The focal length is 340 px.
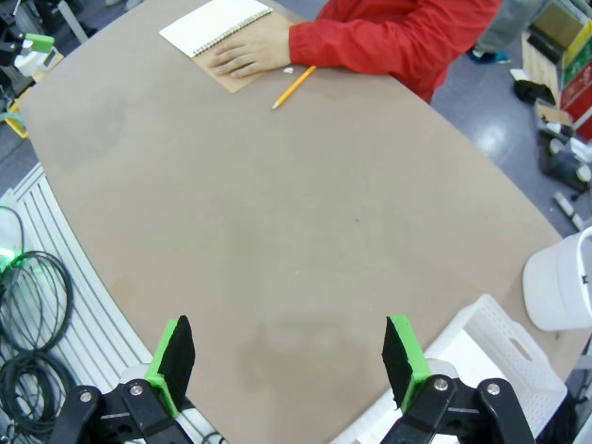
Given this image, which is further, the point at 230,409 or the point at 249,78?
the point at 249,78

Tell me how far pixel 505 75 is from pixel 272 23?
1.829 m

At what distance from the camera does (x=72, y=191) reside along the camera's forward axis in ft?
1.668

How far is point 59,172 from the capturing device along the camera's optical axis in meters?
0.522

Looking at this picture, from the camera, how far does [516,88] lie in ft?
5.476

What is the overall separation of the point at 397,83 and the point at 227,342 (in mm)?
515

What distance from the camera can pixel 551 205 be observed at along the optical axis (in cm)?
144.4

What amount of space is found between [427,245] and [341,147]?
201 mm

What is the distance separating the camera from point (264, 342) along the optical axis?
43.1 centimetres

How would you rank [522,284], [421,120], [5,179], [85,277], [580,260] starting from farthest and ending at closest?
[5,179] > [85,277] > [421,120] > [522,284] > [580,260]

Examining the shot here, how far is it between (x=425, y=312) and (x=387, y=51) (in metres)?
0.422

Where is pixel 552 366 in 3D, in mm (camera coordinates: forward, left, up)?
(401, -414, -229)

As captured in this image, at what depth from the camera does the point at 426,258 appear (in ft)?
1.522

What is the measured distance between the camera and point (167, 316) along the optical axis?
442mm

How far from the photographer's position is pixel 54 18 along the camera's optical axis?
1.972 meters

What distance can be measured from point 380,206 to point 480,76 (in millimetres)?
1776

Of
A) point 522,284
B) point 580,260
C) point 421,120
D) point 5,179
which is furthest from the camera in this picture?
point 5,179

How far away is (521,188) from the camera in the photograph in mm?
1473

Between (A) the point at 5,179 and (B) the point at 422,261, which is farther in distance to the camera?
(A) the point at 5,179

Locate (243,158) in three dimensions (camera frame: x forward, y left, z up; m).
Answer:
(0.518, 0.081, 0.098)

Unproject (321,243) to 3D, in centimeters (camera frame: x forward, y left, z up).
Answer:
(47.4, -3.5, -2.9)

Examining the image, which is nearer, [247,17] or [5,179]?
[247,17]

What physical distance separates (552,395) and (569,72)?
7.951 feet
